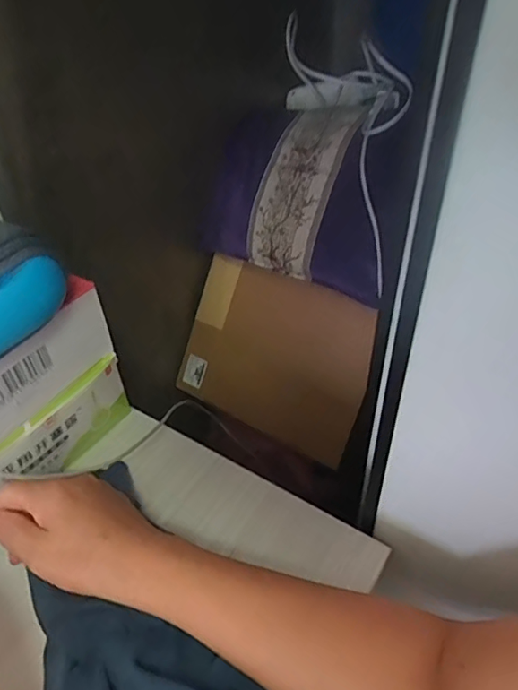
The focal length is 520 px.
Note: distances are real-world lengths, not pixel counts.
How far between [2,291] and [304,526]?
298 mm

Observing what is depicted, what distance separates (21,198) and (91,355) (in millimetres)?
144

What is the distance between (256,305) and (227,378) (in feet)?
0.351

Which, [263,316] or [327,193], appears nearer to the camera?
[327,193]

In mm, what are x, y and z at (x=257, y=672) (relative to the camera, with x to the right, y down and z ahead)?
(-1, 199, 314)

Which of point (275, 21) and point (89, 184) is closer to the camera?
point (89, 184)

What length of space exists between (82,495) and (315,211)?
0.383 metres

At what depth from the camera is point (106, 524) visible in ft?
1.078

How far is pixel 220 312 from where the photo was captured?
0.689 meters

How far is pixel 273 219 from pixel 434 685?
462mm

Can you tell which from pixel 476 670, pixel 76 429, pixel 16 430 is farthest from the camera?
pixel 76 429

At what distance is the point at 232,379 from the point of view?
2.217 feet

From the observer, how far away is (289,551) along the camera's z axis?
42.0 centimetres

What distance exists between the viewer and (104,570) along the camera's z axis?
1.042 feet

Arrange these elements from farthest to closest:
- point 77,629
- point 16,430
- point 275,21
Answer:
1. point 275,21
2. point 16,430
3. point 77,629

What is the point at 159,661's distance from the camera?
34.7 cm

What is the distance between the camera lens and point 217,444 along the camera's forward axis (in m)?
0.648

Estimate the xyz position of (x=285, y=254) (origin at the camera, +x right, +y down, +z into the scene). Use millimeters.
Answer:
(30, -103, 594)

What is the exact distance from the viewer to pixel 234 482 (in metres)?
0.468

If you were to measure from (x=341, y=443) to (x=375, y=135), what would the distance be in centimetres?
34.8

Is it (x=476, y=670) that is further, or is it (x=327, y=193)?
(x=327, y=193)

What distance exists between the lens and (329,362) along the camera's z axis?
614 mm

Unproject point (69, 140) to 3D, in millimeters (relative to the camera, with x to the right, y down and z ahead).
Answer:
(-167, -180, 456)
